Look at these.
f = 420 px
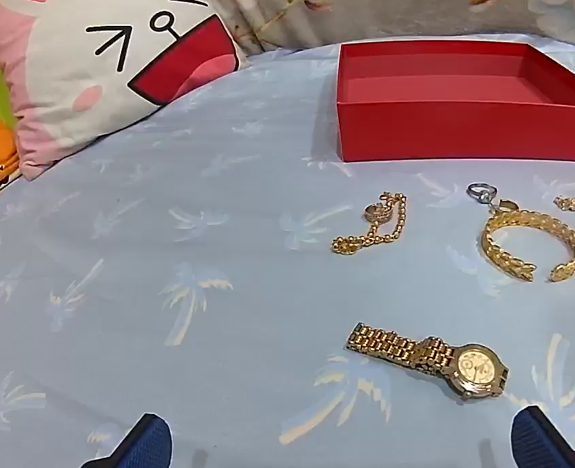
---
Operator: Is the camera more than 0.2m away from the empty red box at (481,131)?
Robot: Yes
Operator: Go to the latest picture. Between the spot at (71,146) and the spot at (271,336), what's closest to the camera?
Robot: spot at (271,336)
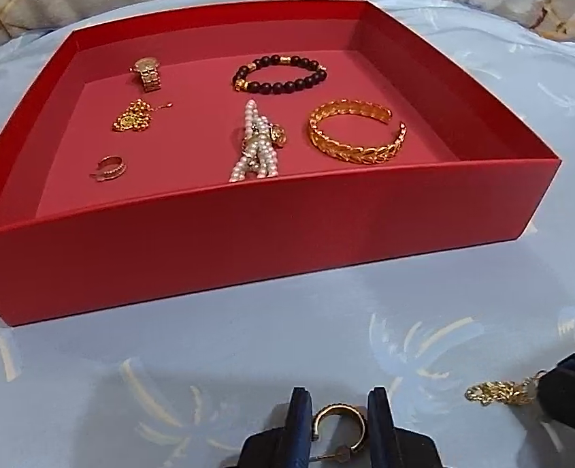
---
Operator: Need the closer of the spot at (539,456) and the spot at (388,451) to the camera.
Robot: spot at (388,451)
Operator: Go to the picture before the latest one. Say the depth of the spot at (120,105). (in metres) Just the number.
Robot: 0.49
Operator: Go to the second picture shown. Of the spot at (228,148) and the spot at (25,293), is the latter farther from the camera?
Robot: No
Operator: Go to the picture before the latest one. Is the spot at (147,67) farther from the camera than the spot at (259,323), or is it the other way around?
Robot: spot at (147,67)
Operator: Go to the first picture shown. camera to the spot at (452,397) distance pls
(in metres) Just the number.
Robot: 0.14
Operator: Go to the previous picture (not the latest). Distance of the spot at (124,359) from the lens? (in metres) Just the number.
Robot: 0.19
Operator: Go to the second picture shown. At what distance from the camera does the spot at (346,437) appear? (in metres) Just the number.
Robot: 0.12
